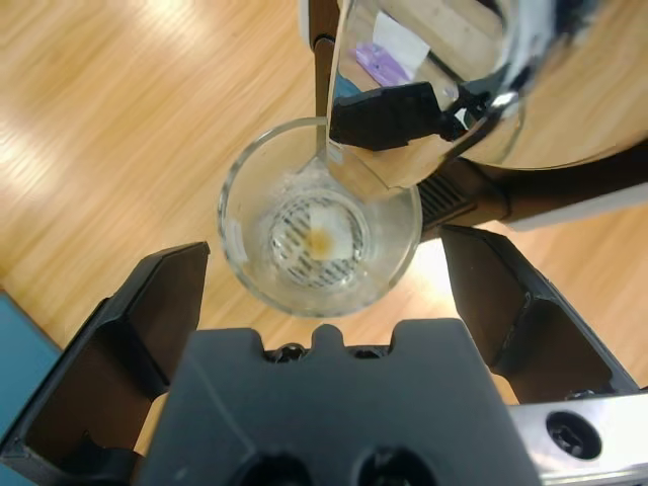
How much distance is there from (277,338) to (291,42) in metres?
0.22

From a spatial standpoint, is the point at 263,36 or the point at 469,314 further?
the point at 263,36

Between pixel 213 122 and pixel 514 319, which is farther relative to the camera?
pixel 213 122

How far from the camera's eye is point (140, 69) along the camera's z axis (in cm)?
21.3

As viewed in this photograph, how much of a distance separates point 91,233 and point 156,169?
0.06 metres

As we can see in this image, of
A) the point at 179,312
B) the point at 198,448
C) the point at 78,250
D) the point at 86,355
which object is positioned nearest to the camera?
the point at 198,448

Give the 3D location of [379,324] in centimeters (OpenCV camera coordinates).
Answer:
(3.5, 4.4, 21.5)

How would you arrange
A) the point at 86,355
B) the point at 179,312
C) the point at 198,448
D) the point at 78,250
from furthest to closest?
the point at 78,250, the point at 179,312, the point at 86,355, the point at 198,448

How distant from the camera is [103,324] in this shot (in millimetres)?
67

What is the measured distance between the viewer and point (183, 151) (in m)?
0.21

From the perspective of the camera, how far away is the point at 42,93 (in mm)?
209

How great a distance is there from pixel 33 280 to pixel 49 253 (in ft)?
0.07

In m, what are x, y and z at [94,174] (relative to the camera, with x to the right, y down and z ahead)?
(-0.165, -0.062, 0.209)

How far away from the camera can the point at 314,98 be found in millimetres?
219

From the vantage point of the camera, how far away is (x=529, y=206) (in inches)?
3.48

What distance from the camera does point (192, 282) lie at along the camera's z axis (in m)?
0.10

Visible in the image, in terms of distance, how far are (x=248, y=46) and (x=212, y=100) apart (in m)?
0.05

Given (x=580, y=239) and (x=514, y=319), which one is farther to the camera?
(x=580, y=239)

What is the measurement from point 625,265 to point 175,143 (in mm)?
347

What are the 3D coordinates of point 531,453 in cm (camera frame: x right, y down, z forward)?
(2.9, 2.8, 4.3)

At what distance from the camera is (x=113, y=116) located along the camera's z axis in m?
0.21

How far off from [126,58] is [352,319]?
249 mm

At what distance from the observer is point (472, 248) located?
0.322 feet
